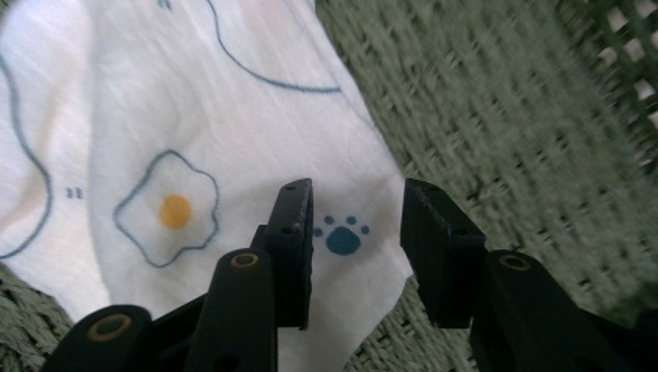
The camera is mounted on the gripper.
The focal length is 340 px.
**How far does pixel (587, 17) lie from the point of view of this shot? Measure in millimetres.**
The camera is separated from pixel (587, 17) by 117 millimetres.

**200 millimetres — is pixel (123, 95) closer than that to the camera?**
yes

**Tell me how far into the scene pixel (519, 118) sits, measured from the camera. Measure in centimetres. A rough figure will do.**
Pixel (519, 118) is at a depth of 13 centimetres.

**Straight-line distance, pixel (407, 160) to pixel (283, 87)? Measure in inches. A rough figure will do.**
A string stretched from pixel (407, 160) to pixel (283, 87) would measure 2 inches.

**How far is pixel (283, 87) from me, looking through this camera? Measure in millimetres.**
Pixel (283, 87) has a depth from the camera of 124 millimetres.

